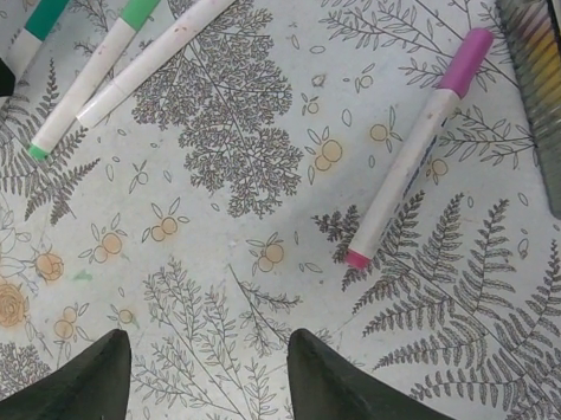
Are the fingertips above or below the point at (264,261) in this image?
below
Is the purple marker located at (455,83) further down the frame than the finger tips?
no
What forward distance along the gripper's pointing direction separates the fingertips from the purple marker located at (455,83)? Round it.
about 0.14 meters
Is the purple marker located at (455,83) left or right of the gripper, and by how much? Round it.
right 0.11 meters
